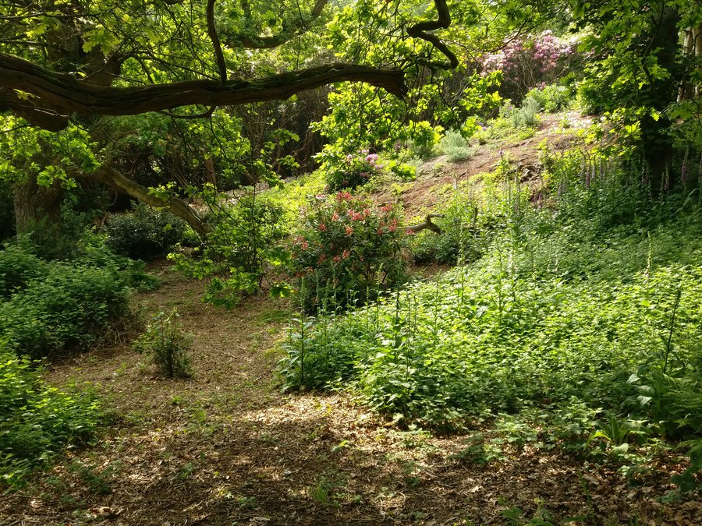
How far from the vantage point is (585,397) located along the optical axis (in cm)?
410

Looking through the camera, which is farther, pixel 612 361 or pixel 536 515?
pixel 612 361

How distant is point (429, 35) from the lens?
484 centimetres

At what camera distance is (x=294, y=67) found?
23.7 ft

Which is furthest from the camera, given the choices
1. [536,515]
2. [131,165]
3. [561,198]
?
[131,165]

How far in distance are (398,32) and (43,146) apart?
6.94m

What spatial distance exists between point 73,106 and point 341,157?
2.89 meters

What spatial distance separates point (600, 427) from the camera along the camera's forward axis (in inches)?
142

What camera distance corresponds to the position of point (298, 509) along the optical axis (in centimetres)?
340

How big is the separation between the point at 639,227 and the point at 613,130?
2.37 metres

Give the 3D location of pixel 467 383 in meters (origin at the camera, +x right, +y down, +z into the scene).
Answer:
(0.96, 1.01, 4.62)

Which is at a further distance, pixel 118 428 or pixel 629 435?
pixel 118 428

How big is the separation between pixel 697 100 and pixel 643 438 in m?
4.47

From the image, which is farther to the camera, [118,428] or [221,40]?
[221,40]

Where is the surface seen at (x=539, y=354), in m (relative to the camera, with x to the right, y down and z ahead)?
(1.61, 0.78, 4.81)

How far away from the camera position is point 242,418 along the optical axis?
17.1 feet

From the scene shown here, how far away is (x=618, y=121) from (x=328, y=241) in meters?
5.19

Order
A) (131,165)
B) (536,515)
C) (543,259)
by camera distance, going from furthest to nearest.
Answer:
(131,165) → (543,259) → (536,515)

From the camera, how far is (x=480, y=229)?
9948mm

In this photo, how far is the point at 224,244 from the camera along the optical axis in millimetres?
5051

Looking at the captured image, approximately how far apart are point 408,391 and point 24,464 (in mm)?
3029

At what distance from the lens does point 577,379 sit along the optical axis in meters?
4.34

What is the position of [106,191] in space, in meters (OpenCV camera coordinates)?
(-7.20, -2.11, 15.65)
